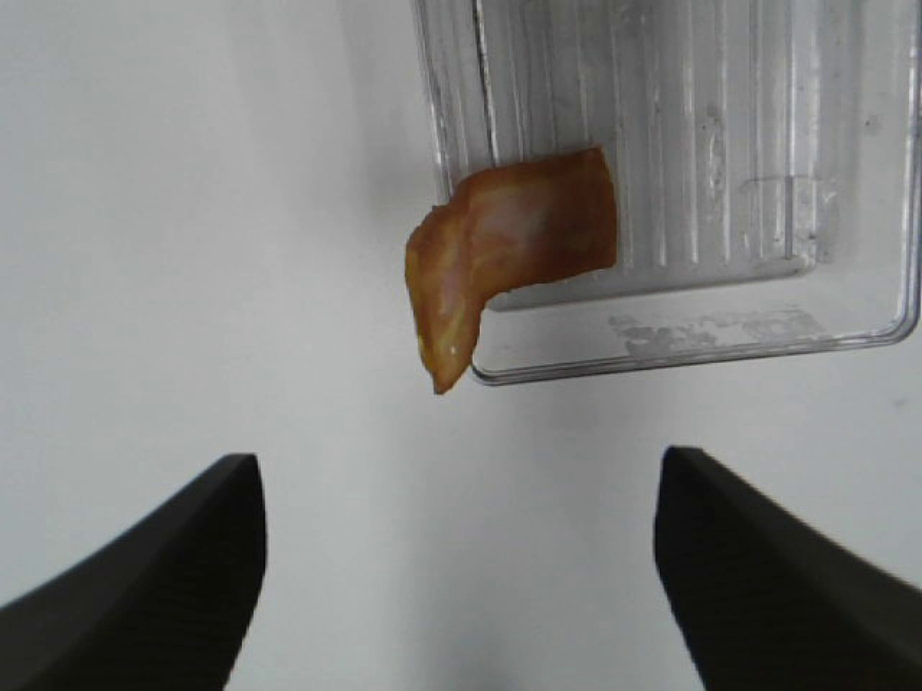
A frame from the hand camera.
Straight-line range from the fingertips to the brown bacon strip seen at column 504, row 252: 14 cm.
